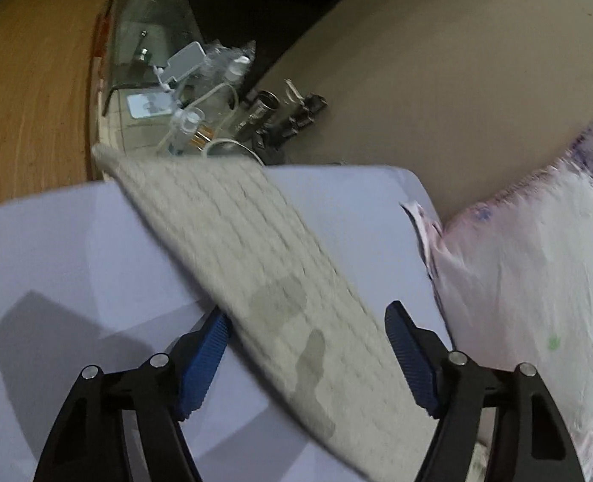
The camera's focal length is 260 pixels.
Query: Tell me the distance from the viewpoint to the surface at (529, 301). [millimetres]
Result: About 218 millimetres
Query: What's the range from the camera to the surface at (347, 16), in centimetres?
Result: About 43.9 centimetres
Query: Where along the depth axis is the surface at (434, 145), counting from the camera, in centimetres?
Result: About 41.2 centimetres
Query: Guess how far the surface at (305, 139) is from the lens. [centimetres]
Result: About 61.0 centimetres
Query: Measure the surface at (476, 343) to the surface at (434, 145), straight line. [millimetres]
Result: About 345 millimetres
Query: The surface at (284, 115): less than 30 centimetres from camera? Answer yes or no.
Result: No
